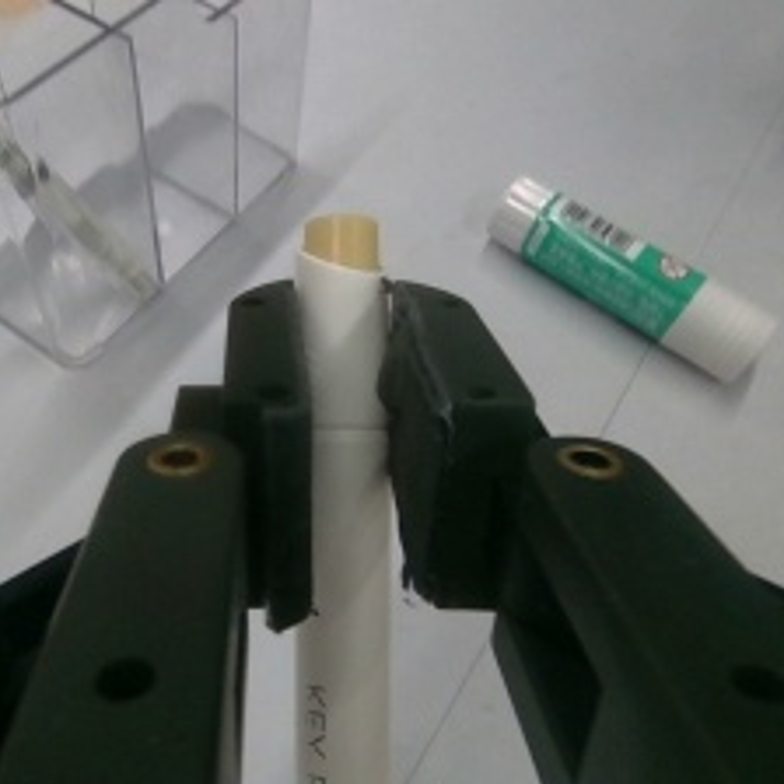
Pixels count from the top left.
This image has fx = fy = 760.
Does the green glue-stick tube lie within pixel columns 0 to width / 2?
no
Which half of the picture (right or left) would you mask so that the green glue-stick tube disappears?
right
